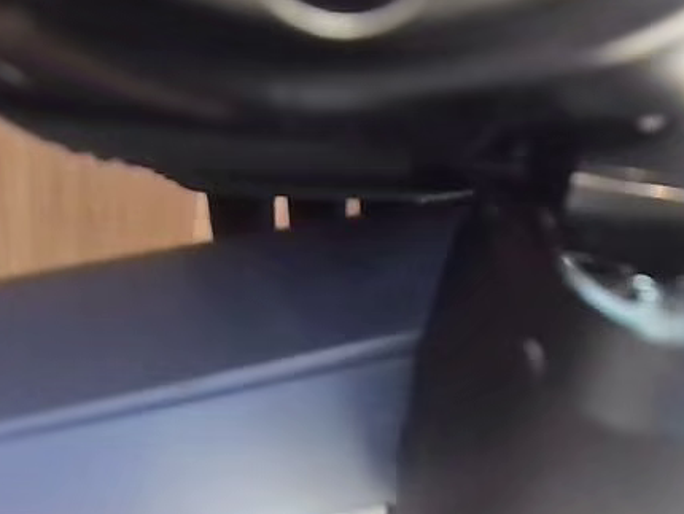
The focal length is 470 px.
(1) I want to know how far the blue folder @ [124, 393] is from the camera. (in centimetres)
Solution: 8.5 centimetres.
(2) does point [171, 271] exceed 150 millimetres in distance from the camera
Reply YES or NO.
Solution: NO.
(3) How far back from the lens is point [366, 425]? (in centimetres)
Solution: 8.5 centimetres.
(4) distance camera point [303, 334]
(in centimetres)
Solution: 8.4 centimetres.
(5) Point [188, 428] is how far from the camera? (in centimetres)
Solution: 8.5 centimetres.
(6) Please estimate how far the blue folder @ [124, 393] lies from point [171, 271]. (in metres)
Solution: 0.025 metres.
